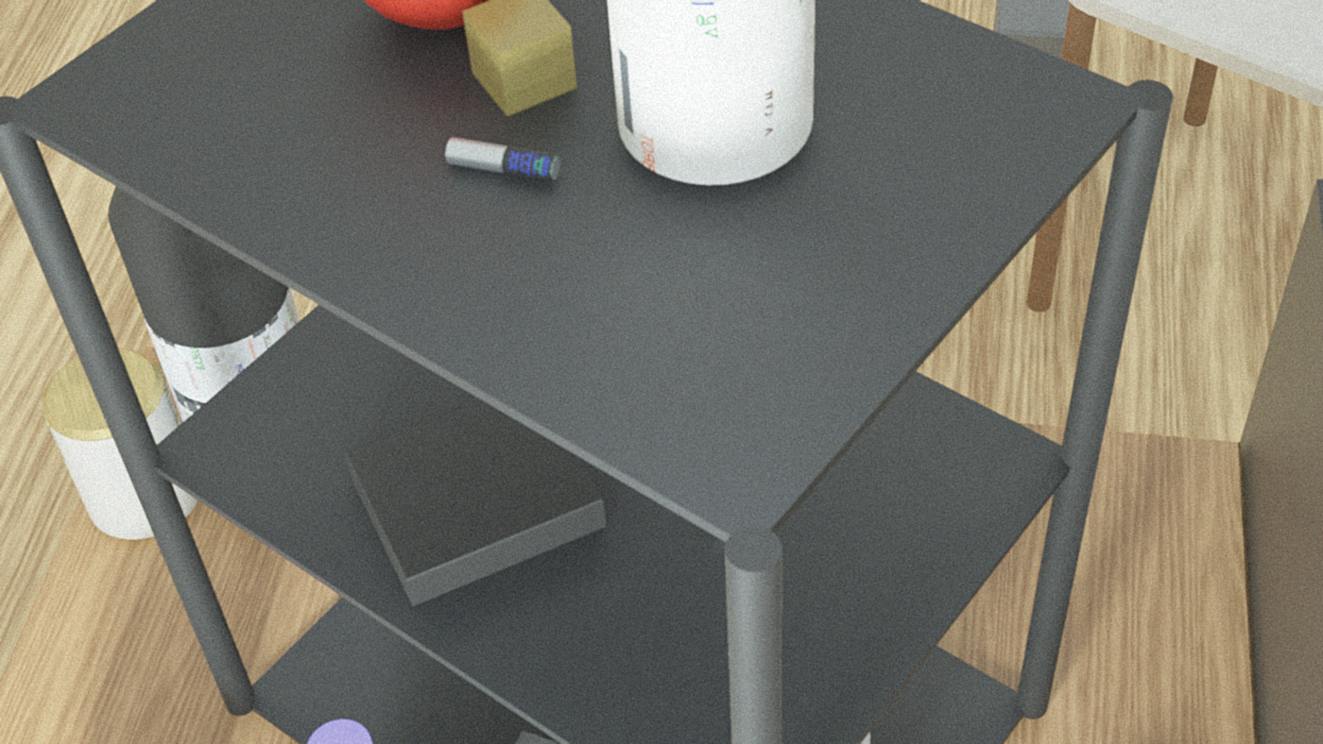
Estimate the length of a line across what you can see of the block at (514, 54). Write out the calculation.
Actual span ≈ 4.4 cm
Opposite edges: (470, 62), (572, 46)
Span in pixels = √((572 - 470)² + (62 - 46)²) = 103 px
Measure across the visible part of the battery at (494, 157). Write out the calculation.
Actual span ≈ 4.6 cm
Opposite edges: (446, 149), (558, 168)
Span in pixels = √((558 - 446)² + (168 - 149)²) = 114 px
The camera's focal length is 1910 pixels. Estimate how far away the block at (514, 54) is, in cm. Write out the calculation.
Depth = focal length × actual span / span in pixels = 1910 × 4.4 / 103 = 81.6 cm
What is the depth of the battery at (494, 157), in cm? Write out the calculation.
Depth = focal length × actual span / span in pixels = 1910 × 4.6 / 114 = 77.1 cm
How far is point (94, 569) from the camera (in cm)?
121.1
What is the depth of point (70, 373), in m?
1.173
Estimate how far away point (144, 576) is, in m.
1.206
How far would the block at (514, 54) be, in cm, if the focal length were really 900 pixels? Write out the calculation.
Depth = focal length × actual span / span in pixels = 900 × 4.4 / 103 = 38.4 cm
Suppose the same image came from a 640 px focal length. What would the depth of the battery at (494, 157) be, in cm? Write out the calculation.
Depth = focal length × actual span / span in pixels = 640 × 4.6 / 114 = 25.8 cm
